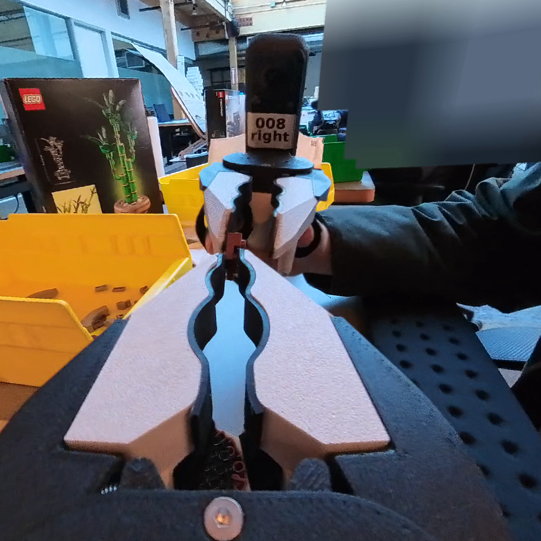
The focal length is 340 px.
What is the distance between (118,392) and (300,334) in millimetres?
47

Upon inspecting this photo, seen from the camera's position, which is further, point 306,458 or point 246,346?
point 246,346

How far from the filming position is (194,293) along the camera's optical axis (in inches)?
4.10

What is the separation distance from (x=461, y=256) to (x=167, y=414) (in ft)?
1.23

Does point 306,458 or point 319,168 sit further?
point 319,168

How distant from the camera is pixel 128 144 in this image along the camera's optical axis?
53.1 centimetres

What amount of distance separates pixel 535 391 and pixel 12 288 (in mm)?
651

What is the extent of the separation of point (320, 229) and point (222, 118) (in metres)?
1.15

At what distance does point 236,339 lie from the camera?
34.2 cm

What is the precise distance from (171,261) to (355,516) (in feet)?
1.30

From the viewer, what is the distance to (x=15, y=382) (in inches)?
10.76

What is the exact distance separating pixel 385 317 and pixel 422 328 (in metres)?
0.03

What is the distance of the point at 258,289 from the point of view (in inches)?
4.26

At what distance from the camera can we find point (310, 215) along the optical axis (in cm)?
20.4

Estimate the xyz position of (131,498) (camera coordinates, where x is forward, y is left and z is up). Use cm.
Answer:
(4.9, 2.2, -3.6)

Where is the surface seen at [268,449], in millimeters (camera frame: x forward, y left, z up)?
(73, 1, -40)

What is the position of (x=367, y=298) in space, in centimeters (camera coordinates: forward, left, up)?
(38.3, -10.4, -3.3)

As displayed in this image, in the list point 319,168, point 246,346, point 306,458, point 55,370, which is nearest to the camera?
point 306,458

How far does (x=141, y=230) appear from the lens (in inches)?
16.19

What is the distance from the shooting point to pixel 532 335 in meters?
0.49

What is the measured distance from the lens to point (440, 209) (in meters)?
0.40

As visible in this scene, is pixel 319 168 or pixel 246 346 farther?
pixel 319 168

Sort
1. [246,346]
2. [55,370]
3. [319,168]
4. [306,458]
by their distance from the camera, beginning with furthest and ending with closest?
1. [319,168]
2. [246,346]
3. [55,370]
4. [306,458]
